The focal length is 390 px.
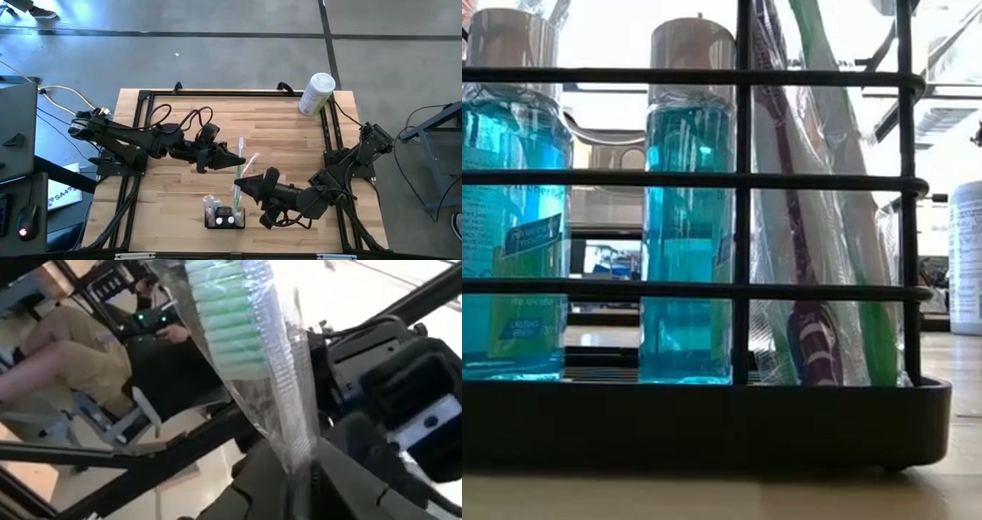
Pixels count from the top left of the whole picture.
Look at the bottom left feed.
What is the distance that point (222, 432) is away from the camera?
0.593 m

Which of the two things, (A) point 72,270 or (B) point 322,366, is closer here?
(B) point 322,366

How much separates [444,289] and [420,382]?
42.9cm

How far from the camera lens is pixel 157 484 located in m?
0.619

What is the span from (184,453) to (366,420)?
458 mm

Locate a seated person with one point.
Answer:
(74,362)

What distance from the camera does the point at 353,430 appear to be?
0.165m

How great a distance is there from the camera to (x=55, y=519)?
2.070ft

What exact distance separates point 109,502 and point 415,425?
546 mm

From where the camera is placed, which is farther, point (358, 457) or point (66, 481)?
point (66, 481)

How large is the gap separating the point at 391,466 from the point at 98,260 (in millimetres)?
1801

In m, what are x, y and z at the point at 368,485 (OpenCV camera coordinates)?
(0.026, 0.018, 0.072)

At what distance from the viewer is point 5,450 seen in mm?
544

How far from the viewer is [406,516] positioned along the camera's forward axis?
0.060 metres

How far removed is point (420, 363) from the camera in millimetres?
179

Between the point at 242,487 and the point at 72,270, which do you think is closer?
the point at 242,487

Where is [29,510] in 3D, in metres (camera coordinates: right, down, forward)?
(-0.309, 0.186, 0.621)

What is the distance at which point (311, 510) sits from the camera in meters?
0.085
